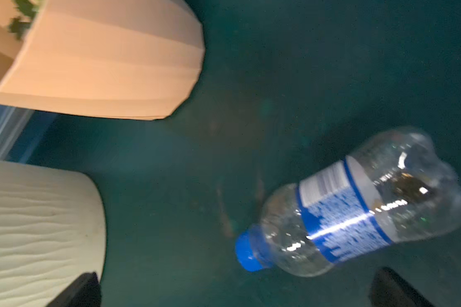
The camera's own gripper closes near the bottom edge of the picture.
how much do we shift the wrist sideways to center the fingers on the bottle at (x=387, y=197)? Right: 94 mm.
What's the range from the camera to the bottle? 162 mm.
